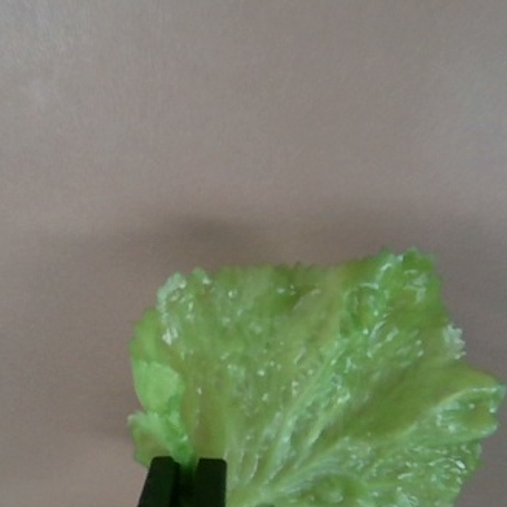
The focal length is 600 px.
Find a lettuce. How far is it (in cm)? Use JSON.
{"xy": [323, 379], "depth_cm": 16.1}
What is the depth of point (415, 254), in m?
0.176
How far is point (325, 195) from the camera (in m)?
0.243
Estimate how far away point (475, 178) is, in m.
0.242
